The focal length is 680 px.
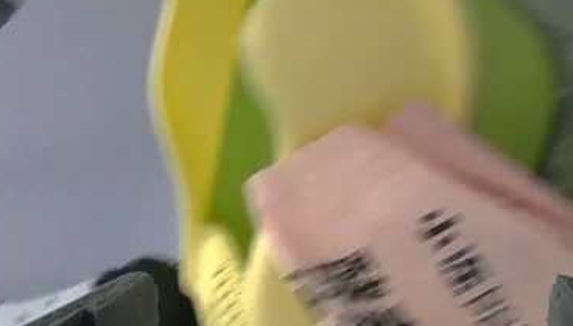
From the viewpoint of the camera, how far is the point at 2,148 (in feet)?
2.751

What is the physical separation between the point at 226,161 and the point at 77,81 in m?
0.327

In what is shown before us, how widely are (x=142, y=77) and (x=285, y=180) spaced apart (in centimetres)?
61.0

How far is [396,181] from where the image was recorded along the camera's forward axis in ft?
0.838

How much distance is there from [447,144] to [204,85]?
0.302 meters

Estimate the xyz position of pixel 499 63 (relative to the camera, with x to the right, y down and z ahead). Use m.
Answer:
(0.096, -0.045, 0.298)

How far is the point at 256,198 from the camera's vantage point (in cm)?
27.1

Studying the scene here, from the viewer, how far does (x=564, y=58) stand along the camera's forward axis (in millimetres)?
334

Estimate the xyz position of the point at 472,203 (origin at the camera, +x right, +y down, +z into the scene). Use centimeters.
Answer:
(6.9, 1.5, 24.2)

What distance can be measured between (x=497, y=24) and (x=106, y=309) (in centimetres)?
24.1

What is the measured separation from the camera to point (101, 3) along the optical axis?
785 mm

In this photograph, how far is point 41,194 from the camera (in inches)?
35.00

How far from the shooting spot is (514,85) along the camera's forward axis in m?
0.308

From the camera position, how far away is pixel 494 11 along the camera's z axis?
316 millimetres

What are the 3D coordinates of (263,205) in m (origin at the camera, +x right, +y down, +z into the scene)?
(-0.008, 0.017, 0.268)

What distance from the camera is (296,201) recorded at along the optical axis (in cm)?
26.6

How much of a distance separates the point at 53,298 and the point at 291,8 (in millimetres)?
453
